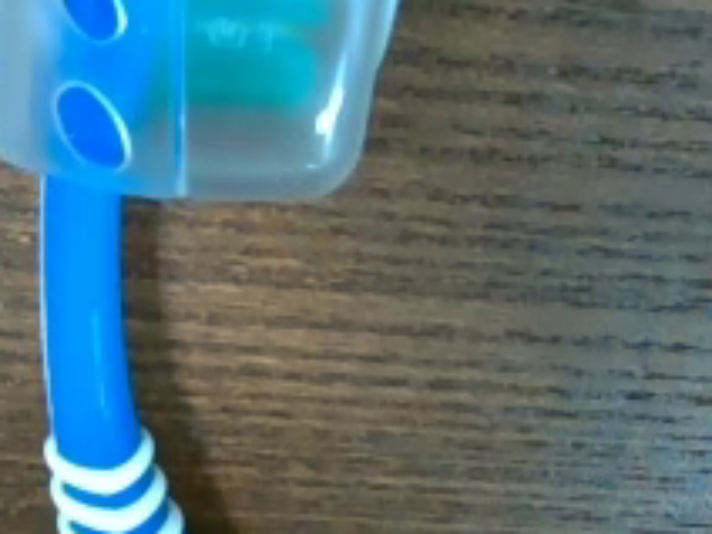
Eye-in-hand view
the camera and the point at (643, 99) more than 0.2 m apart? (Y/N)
N
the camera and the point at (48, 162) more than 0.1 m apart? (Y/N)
N
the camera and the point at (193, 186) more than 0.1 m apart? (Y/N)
N
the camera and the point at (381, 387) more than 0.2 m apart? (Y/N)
N
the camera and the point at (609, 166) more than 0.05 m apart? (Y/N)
Y
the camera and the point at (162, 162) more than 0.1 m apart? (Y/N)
N
